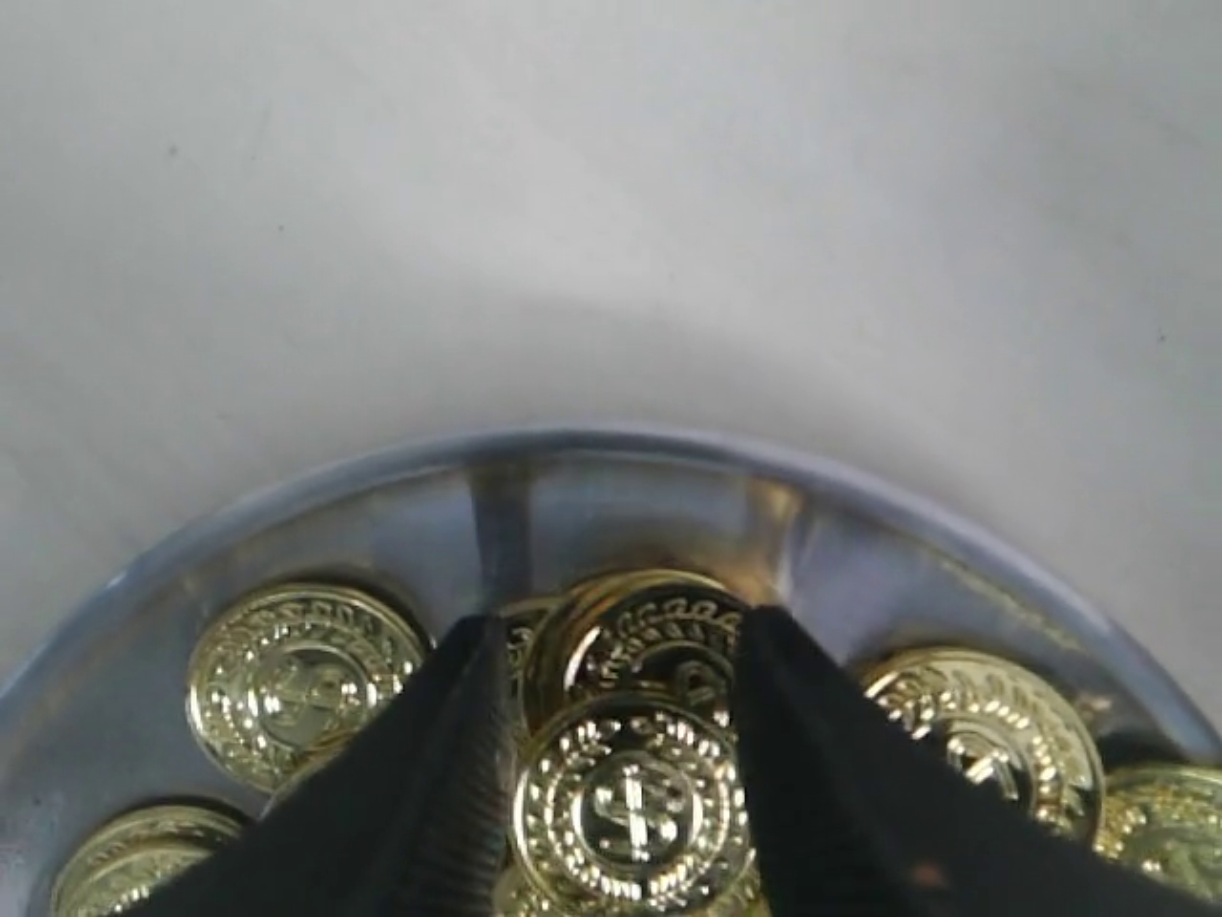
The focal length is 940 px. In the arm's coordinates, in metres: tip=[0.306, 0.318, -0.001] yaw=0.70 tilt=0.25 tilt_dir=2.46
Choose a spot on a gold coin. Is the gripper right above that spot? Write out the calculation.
Gold coin: pixel (1003, 726)
Going straight down, the gripper lands at: (620, 686)
Gap right in the image ≈ 0.048 m
Gap up in the image ≈ -0.004 m
Image right, in the arm's axes = (cos(yaw), sin(yaw)) = (cos(0.70), sin(0.70)) = (0.765, 0.644)
Image up, in the arm's axes = (-sin(yaw), cos(yaw)) = (-0.644, 0.765)
Move = gap right · image right + gap up · image up = 0.048 · (0.765, 0.644) + (-0.004) · (-0.644, 0.765) = (0.039, 0.028) m
Target = tip + move = (0.306, 0.318) + (0.039, 0.028) = (0.345, 0.346) m
Length of the move = √(0.039² + 0.028²) = 0.048 m
Lined up (within 0.02 m)? 0.048 ≥ 0.02, so no
